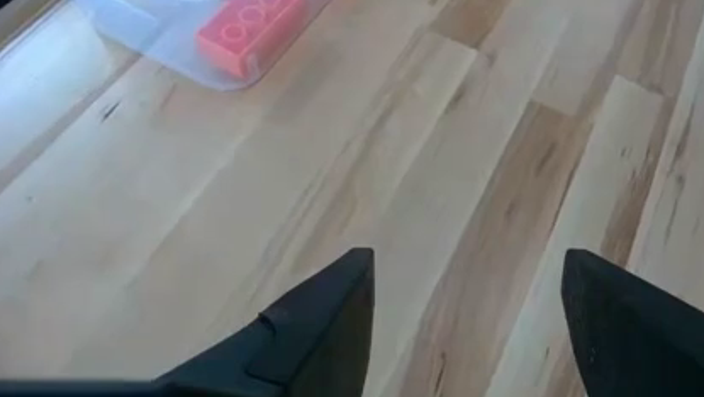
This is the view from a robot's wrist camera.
Query: Distance, the surface at (438, 112) to the surface at (514, 24) (centimeters)? Roughly is fine.
Result: About 9 cm
Query: How far back from the lens is the surface at (41, 151) (centimeters)? Roughly is fine.
Result: About 31 cm
Query: From where this photo was taken, how far away is the surface at (331, 316) (centimeters)? Roughly is fine.
Result: About 8 cm
